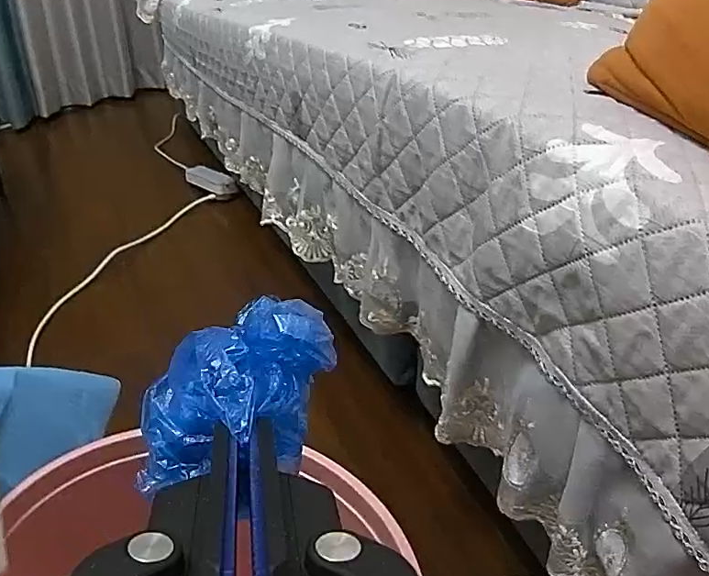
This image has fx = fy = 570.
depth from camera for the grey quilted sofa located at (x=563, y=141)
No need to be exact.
0.33 meters
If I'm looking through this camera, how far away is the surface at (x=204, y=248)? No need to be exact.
1.03 meters
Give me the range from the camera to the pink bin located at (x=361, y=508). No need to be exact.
0.29 meters
